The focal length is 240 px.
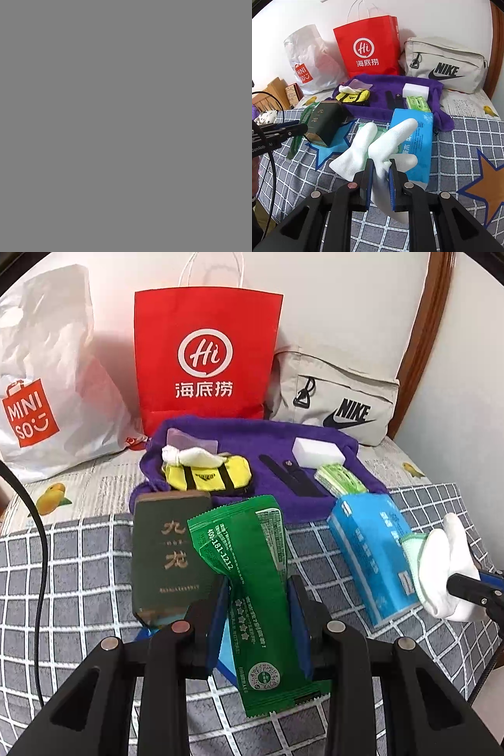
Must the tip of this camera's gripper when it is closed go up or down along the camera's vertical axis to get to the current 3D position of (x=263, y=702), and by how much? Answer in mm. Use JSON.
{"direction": "down", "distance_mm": 52}

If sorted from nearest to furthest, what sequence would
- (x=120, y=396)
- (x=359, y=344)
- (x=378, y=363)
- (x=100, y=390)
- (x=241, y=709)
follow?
(x=241, y=709) → (x=100, y=390) → (x=120, y=396) → (x=359, y=344) → (x=378, y=363)

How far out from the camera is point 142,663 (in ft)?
0.201

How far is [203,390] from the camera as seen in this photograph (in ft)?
1.193

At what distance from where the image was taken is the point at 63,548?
0.211 metres

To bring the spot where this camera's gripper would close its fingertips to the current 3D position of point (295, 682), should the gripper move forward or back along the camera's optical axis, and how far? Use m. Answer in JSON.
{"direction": "back", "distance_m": 0.039}

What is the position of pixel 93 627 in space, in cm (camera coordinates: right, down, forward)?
(-15.8, 11.8, 17.4)

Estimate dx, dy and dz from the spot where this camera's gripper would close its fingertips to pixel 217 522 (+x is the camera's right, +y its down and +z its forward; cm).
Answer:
(-2.2, -3.4, 0.4)

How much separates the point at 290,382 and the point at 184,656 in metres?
0.461

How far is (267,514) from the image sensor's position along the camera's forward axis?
13.2 centimetres

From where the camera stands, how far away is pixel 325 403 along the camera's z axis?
42.0cm

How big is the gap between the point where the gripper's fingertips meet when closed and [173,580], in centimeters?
7.6

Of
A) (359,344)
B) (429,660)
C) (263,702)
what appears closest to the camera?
(429,660)

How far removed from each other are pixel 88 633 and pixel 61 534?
0.402 ft

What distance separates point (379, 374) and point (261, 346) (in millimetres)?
321

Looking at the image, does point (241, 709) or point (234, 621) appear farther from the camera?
point (241, 709)

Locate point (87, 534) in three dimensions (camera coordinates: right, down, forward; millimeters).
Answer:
(-193, 32, 228)

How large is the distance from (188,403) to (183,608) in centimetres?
33.7

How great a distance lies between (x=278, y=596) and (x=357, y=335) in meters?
0.672

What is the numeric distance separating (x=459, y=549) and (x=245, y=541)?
173 mm

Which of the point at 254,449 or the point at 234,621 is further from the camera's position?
the point at 254,449

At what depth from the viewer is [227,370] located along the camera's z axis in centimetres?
34.7

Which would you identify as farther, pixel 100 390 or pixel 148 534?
pixel 100 390

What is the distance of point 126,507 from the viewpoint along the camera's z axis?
0.288 m

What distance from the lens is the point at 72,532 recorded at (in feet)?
0.732

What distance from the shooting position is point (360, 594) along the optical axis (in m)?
0.245

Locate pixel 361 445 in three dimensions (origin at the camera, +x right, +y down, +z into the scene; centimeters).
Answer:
(25.8, -14.2, 51.2)
